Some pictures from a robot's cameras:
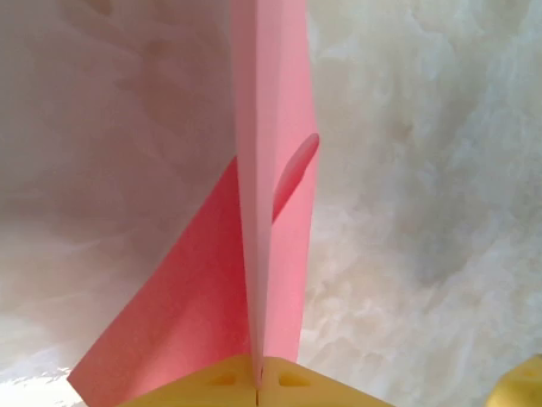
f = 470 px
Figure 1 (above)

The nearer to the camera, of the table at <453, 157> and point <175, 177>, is point <175, 177>.
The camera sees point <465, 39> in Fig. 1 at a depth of 0.245 m.
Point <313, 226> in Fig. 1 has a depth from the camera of 0.193 m.
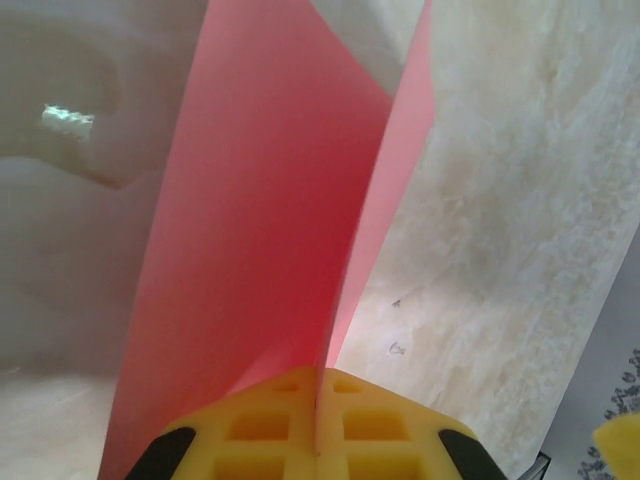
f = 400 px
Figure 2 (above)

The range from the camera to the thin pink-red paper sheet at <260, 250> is 0.115 m.
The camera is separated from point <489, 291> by 0.229 m.
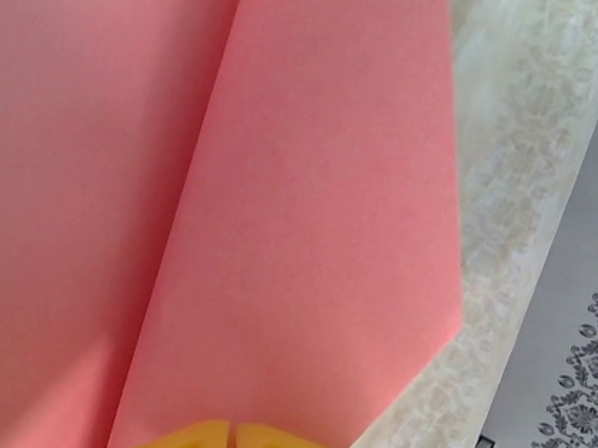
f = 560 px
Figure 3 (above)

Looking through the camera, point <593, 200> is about 0.579 m away.
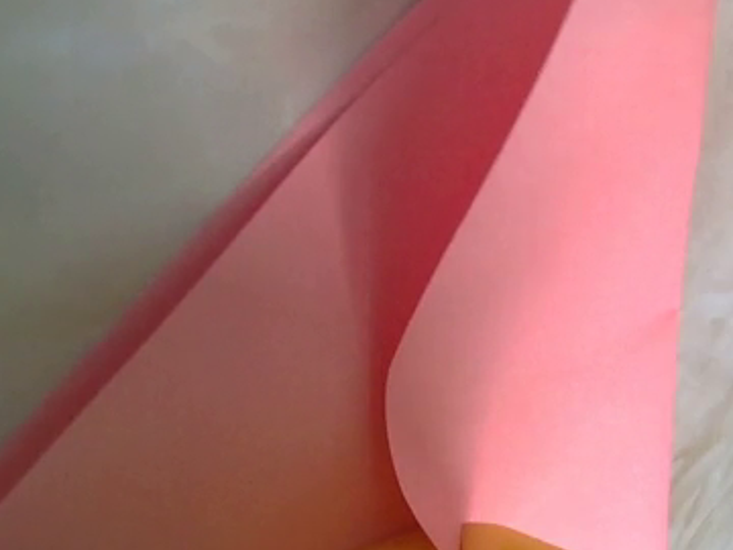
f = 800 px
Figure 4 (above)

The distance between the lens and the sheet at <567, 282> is 0.083 m.
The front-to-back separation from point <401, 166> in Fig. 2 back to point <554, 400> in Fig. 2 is 0.328 m.
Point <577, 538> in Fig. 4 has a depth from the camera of 0.111 m.
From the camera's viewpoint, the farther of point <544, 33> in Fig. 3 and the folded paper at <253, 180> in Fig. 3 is point <544, 33> in Fig. 3.
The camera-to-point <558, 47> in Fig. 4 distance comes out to 0.067 m.
